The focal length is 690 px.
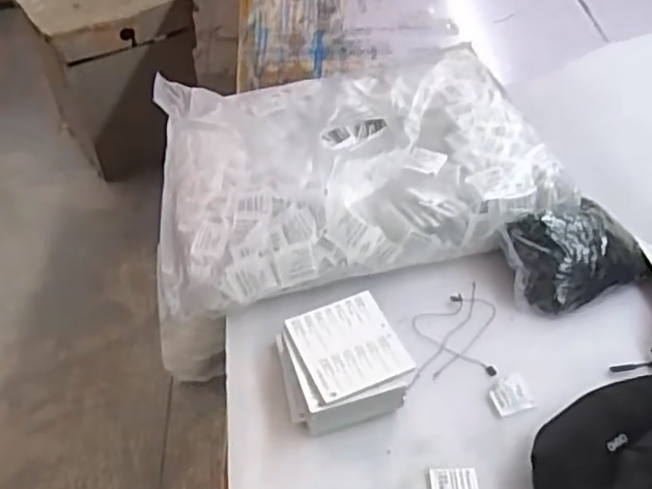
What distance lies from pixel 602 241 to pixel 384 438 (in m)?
0.32

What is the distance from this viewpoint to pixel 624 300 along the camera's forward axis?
28.21 inches

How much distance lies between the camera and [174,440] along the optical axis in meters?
1.49

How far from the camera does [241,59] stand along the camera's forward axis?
1.10 metres

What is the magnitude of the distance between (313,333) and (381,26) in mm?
694

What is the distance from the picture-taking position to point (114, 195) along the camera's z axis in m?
2.12

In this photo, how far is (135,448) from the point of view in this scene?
150.3 cm

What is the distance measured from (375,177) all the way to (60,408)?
1.16 meters

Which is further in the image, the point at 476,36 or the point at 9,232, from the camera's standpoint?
the point at 9,232

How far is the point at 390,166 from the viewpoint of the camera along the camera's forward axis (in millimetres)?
761

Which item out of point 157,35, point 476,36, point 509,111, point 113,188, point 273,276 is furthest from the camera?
point 113,188

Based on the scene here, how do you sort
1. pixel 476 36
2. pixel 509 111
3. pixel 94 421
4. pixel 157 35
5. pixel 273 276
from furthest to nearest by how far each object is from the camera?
pixel 157 35
pixel 94 421
pixel 476 36
pixel 509 111
pixel 273 276

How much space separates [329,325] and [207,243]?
0.546 feet

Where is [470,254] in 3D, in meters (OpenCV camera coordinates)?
(0.161, 0.011, 0.762)

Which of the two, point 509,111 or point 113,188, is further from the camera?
point 113,188

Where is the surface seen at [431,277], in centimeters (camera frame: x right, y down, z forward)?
(11.6, 3.6, 75.0)

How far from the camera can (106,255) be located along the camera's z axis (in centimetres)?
195.4

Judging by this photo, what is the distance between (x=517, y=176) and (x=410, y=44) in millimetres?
467

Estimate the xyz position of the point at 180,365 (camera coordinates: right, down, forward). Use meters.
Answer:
(-0.333, 0.278, 1.584)

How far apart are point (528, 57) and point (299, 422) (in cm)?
81.5

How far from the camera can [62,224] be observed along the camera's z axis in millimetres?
2054

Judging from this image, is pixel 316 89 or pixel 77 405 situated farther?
pixel 77 405

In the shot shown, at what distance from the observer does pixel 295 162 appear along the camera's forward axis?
0.76 meters
